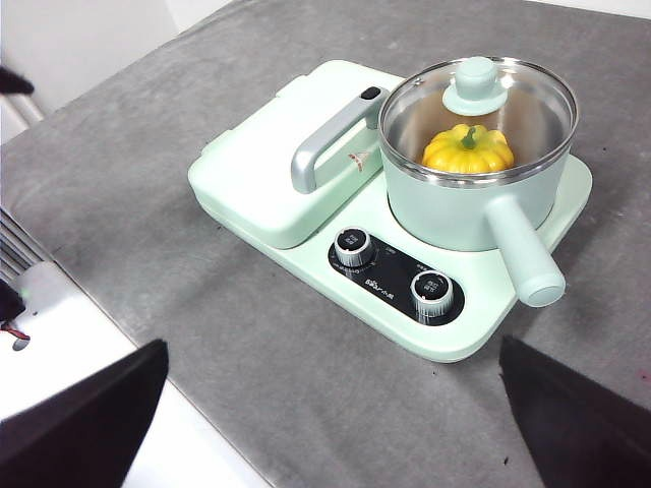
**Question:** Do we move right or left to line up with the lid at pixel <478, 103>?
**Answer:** right

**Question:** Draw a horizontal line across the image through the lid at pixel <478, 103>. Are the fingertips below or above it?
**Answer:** below

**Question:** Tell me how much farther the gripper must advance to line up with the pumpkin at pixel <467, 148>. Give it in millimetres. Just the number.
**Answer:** 307

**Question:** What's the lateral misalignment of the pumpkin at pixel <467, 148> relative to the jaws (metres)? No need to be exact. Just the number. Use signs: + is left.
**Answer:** -0.12

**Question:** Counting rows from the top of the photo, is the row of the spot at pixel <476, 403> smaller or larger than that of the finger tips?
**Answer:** larger

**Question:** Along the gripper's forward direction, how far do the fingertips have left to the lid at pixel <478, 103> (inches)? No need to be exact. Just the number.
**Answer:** 10

